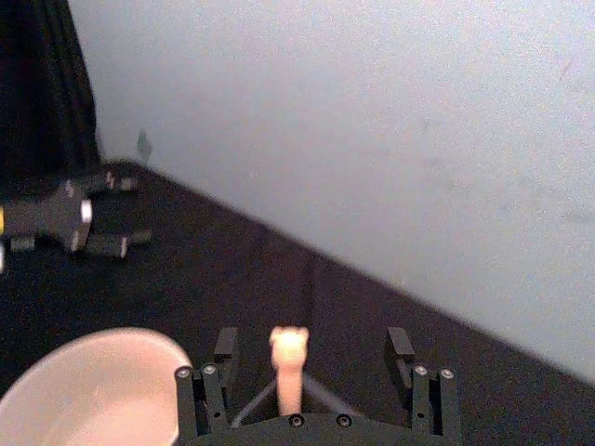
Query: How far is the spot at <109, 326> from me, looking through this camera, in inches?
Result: 16.2
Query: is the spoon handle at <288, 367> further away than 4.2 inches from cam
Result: Yep
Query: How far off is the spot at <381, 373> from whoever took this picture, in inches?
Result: 14.7
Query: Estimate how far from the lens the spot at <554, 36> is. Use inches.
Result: 11.9
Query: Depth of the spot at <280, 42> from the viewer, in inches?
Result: 18.8
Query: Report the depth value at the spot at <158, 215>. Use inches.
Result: 25.0
